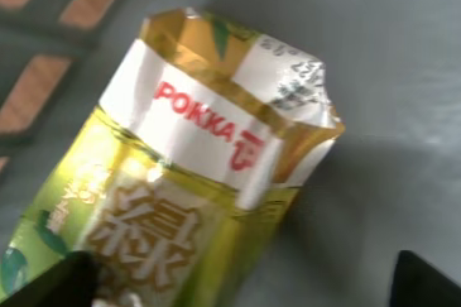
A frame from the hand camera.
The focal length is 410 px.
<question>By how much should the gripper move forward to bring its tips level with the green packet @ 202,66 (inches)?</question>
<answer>That'd be 0.4 inches.</answer>
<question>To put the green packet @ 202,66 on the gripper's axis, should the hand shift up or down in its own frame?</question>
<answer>You'd move up.</answer>
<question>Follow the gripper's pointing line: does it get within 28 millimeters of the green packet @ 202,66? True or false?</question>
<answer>false</answer>
